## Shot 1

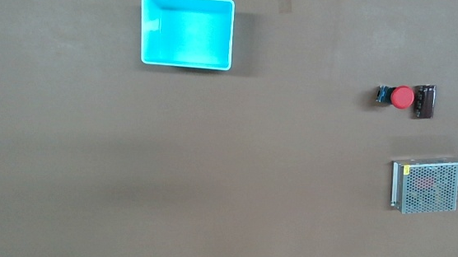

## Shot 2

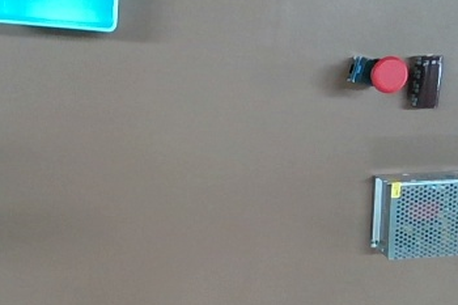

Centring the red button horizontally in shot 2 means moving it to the left.
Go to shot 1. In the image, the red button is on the right.
